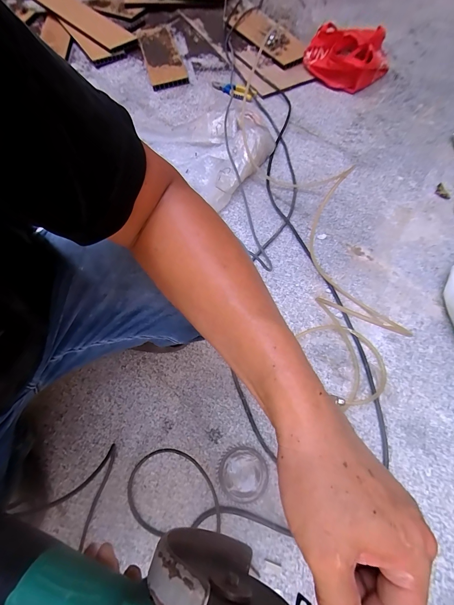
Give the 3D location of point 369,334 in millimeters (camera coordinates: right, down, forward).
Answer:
(342, 77, 675)

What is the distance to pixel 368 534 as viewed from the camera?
15.1cm

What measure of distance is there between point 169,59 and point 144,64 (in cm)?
12.1

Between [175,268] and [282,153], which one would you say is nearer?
[175,268]

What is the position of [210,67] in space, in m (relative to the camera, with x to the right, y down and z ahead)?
(-0.071, -1.045, 1.256)

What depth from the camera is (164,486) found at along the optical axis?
0.566 metres

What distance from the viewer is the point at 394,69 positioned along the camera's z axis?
1165mm

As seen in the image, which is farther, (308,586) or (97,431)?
(97,431)

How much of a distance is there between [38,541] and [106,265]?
269mm

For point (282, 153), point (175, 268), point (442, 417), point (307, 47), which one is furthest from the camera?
point (307, 47)

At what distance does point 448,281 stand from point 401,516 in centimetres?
72.8

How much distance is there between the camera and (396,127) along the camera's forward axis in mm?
1020

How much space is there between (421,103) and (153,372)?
4.604 ft

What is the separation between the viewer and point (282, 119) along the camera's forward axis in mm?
1046

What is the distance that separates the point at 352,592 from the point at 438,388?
613 millimetres

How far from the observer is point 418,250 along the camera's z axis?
0.781m

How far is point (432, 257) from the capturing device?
0.772 metres

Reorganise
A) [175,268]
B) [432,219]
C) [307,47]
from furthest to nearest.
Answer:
[307,47]
[432,219]
[175,268]

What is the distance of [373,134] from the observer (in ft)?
3.312

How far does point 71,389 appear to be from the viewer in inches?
25.83

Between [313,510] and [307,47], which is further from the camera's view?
[307,47]

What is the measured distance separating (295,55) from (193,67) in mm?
441

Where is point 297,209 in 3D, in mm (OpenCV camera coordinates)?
(214, -285, 862)
